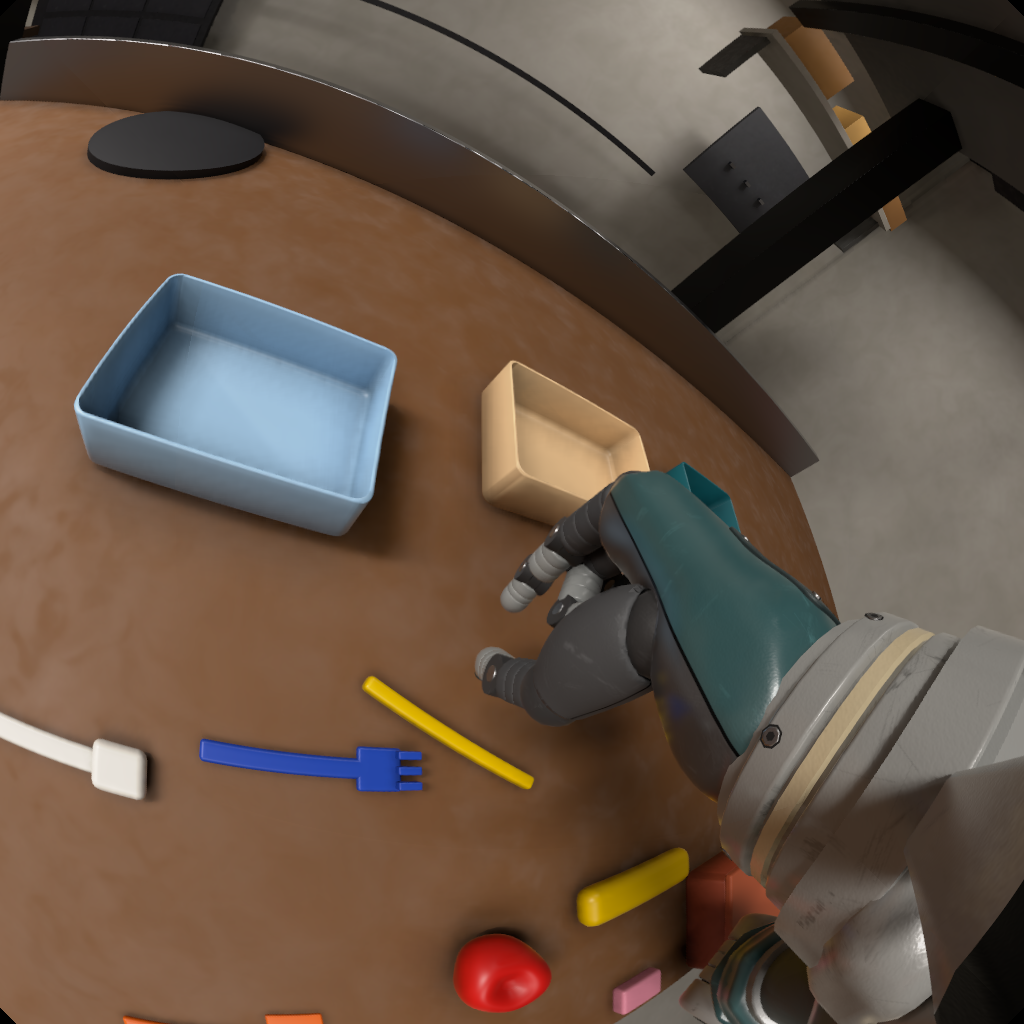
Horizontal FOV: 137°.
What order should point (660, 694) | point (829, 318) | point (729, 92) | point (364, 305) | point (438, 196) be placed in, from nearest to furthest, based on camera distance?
point (660, 694) < point (364, 305) < point (438, 196) < point (729, 92) < point (829, 318)

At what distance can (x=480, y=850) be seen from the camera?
207mm

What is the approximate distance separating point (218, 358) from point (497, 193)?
500 mm

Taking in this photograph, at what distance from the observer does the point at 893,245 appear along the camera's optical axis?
106.95 inches

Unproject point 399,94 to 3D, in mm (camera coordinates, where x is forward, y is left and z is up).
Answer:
(2210, 908, 3369)

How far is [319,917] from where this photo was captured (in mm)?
136

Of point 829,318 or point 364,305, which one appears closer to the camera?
point 364,305

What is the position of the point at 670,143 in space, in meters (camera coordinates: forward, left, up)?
(2.621, -1.399, 3.252)

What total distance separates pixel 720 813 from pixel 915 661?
1.76 inches

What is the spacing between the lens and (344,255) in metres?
0.38

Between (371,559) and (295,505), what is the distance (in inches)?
2.53

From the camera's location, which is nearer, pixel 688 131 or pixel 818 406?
pixel 688 131

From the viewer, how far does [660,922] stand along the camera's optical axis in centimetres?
23.9

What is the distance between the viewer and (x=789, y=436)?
1043 mm

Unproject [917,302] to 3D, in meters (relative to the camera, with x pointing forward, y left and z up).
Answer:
(2.535, -4.039, 2.087)

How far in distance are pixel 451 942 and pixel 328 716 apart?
164mm

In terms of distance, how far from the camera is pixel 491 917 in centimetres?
18.4

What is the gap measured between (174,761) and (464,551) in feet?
0.77

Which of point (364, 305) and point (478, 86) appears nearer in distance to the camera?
point (364, 305)

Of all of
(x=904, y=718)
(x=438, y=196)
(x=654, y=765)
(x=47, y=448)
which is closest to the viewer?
(x=904, y=718)

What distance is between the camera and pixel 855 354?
3.16 meters

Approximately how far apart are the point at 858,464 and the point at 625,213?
3.20 m

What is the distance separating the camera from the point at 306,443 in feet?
0.86
